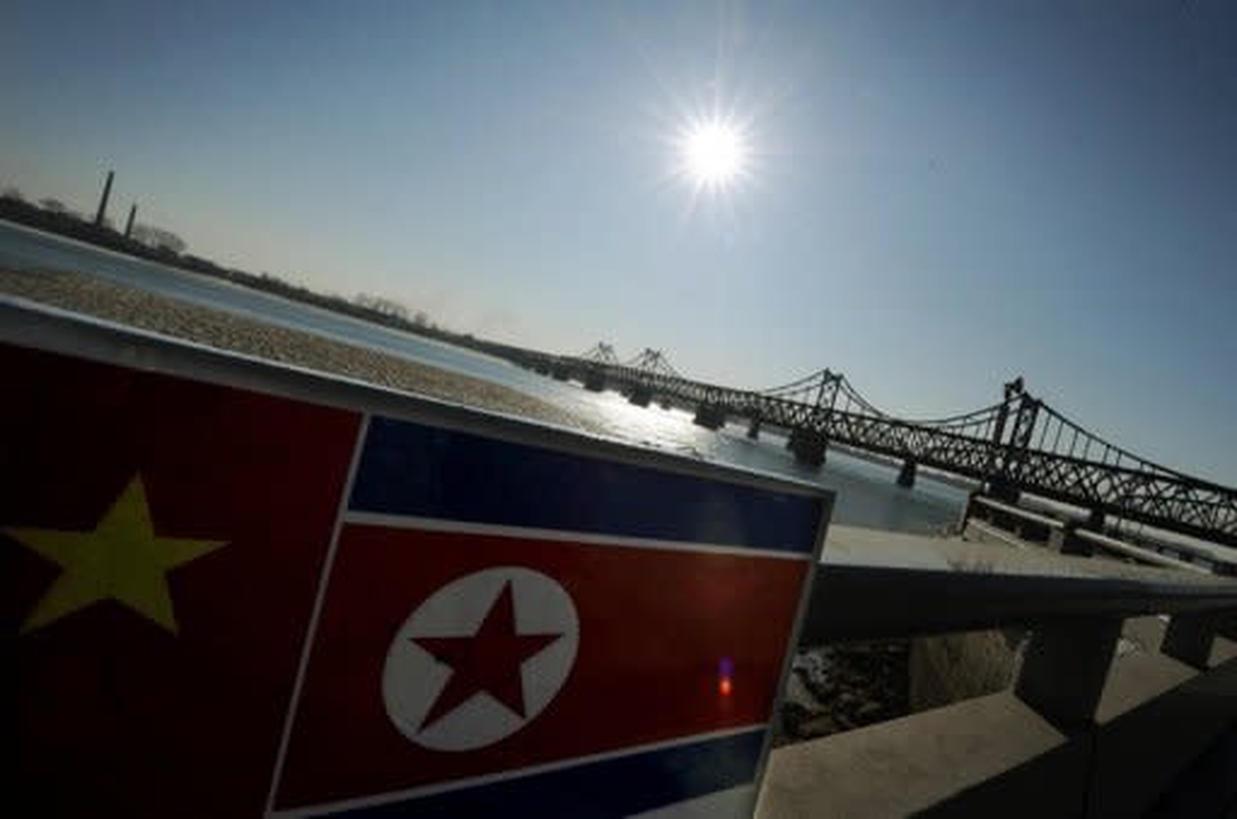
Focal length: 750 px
Query: need width of the white circle on flag at pixel <465, 626>
[cm] Return JSON.
Result: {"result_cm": 19}
Query: I'd like the real length of the blue stripe on flag at pixel <568, 491>, please. [cm] Return JSON.
Result: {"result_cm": 40}
Query: Which sits closer to the camera, the white circle on flag at pixel <465, 626> or the railing post at pixel <1069, 670>, in this frame? Return JSON.
Result: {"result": "white circle on flag"}
Query: Could you estimate how far the blue stripe on flag at pixel <568, 491> is from the camera, in cm? Return JSON.
Result: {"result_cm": 67}
Query: Measure longest side of the red star at pixel <486, 660>. [cm] Return JSON.
Result: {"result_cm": 15}
